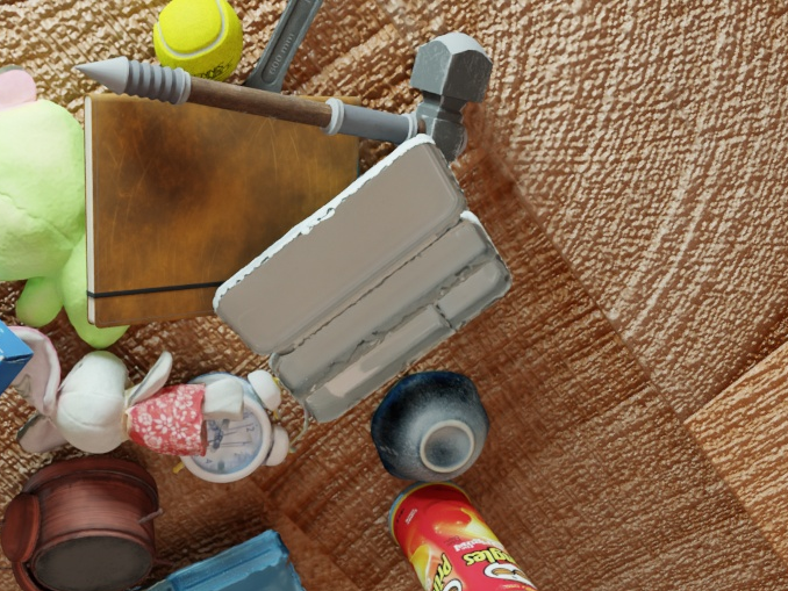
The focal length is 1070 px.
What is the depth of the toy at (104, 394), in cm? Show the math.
Opposite edges: (12, 387), (242, 391)
Real size ≈ 18.2 cm
Size in pixels = √((242 - 12)² + (391 - 387)²) = 230 px
Distance from the camera = focal length × real size / size in pixels = 1070 × 18.2 / 230 = 84.7 cm
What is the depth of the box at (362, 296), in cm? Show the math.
Opposite edges: (251, 351), (462, 189)
Real size ≈ 21.0 cm
Size in pixels = √((462 - 251)² + (351 - 189)²) = 266 px
Distance from the camera = focal length × real size / size in pixels = 1070 × 21.0 / 266 = 84.5 cm
